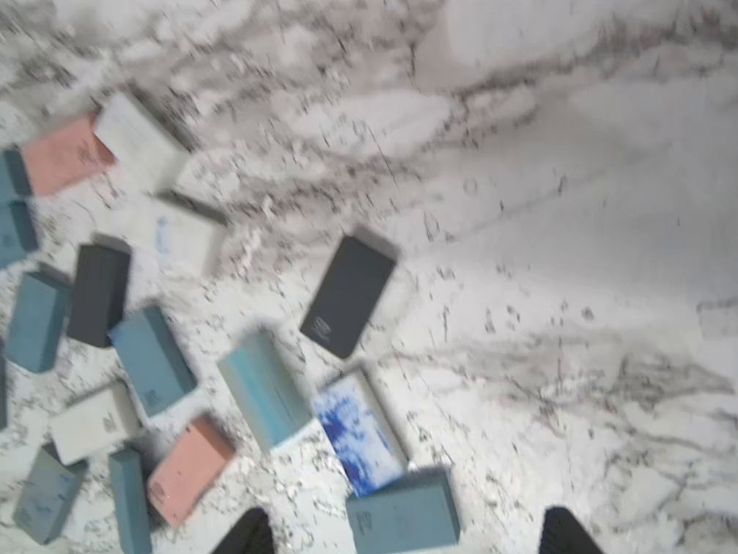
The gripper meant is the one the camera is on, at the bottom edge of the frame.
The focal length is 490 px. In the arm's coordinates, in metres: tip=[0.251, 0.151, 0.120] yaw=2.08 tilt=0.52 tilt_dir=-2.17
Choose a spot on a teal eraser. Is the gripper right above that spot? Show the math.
Teal eraser: at (405, 514)
Going straight down, the gripper lands at: (480, 393)
Error right in the image ≈ -0.030 m
Error up in the image ≈ -0.048 m
Image right, in the arm's axes = (cos(yaw), sin(yaw)) = (cos(2.08), sin(2.08)) = (-0.487, 0.873)
Image up, in the arm's axes = (-sin(yaw), cos(yaw)) = (-0.873, -0.487)
Move = error right * image right + error up * image up = -0.030 * (-0.487, 0.873) + (-0.048) * (-0.873, -0.487) = (0.057, -0.003) m
New position = tip + move = (0.251, 0.151) + (0.057, -0.003) = (0.308, 0.148) m
Length of the move = sqrt(0.057^2 + (-0.003)^2) = 0.057 m
Lined up (within 0.02 m)? 0.057 >= 0.02, so no
